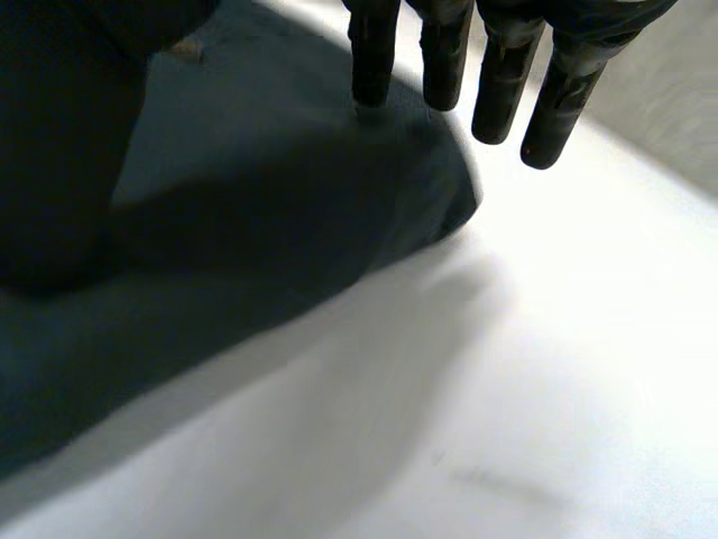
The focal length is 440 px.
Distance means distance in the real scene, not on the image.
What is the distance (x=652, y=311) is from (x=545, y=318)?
8.9 cm

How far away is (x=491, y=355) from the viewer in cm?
18.1

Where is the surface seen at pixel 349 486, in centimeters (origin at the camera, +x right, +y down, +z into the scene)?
(-0.2, 6.2, 12.4)

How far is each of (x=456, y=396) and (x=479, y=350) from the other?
0.03 meters

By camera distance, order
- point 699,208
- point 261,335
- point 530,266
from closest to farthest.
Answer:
1. point 261,335
2. point 530,266
3. point 699,208

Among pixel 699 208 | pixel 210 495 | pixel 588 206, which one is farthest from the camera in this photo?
pixel 699 208

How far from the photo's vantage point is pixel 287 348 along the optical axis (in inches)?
5.91

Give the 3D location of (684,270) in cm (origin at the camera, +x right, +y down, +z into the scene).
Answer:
(23.5, 0.3, 31.2)

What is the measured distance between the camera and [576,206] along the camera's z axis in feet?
1.06

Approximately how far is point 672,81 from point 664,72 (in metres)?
0.01

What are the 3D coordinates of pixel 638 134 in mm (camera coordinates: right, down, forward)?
(334, -155, 516)

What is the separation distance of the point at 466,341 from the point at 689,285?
21.4 cm

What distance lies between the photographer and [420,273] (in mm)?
203

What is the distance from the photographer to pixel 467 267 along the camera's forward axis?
0.22 meters

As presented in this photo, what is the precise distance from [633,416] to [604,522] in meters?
0.06

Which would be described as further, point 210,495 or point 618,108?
point 618,108

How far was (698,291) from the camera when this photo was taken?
29.5cm

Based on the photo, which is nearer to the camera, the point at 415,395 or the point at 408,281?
the point at 415,395

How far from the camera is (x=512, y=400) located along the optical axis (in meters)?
0.17

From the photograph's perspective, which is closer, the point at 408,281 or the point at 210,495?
the point at 210,495

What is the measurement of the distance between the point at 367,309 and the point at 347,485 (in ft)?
0.22

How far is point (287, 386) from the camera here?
140 millimetres

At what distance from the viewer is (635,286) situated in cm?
26.6
